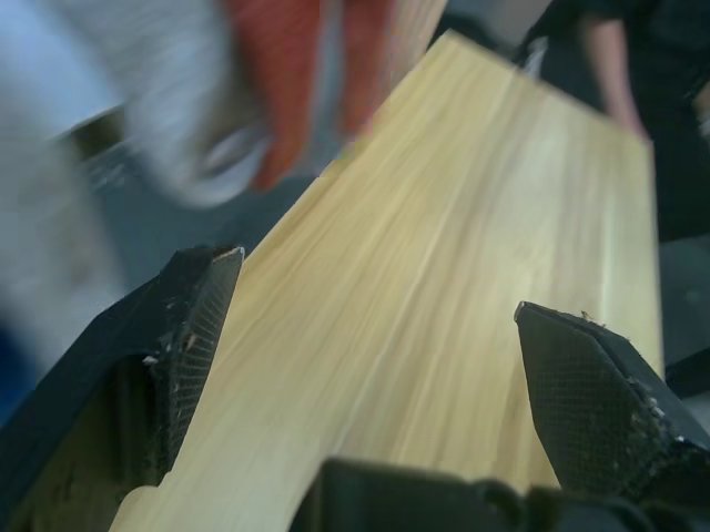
Quick one: depth of the point at (x=277, y=243)? [millimeters] Use a full sentence.
The distance between the camera and the point at (x=277, y=243) comes out to 268 mm.
Measure how far the point at (x=571, y=334) and the point at (x=563, y=375) are from each other. [millimeters] Use a full sentence.
The distance separating the point at (x=571, y=334) and the point at (x=563, y=375) is roughly 9 mm.
Okay, the point at (x=247, y=479) versus the point at (x=609, y=423): which one's closer to the camera? Use a full sentence.
The nearer to the camera, of the point at (x=247, y=479) and the point at (x=609, y=423), is the point at (x=609, y=423).
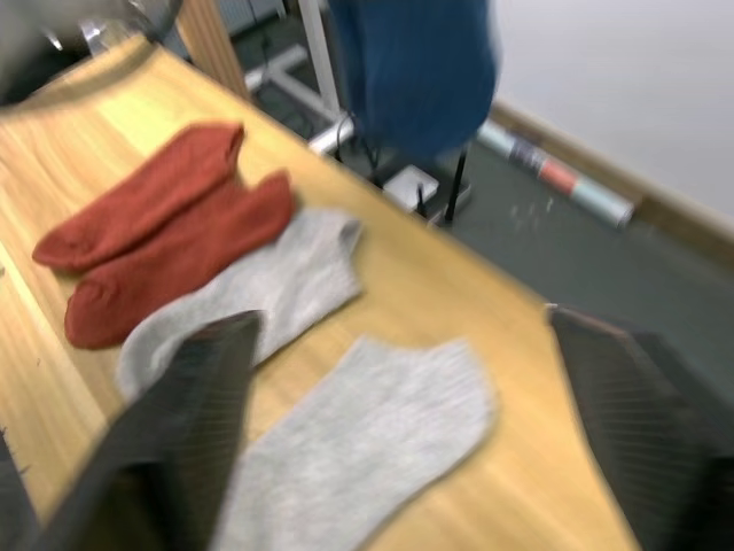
Quick one: depth of the point at (x=461, y=271)? [millimeters] Use a full sentence.
The distance between the camera and the point at (x=461, y=271) comes out to 295 mm.
Measure how far the point at (x=654, y=350) and the point at (x=289, y=452) are from each other. [millimeters] Use a full sentence.
The distance separating the point at (x=654, y=350) and the point at (x=289, y=452) is roughly 207 mm.
Okay, the point at (x=349, y=342) versus the point at (x=584, y=153): which one's closer to the camera? Use a full sentence.
The nearer to the camera, of the point at (x=349, y=342) and the point at (x=584, y=153), is the point at (x=349, y=342).
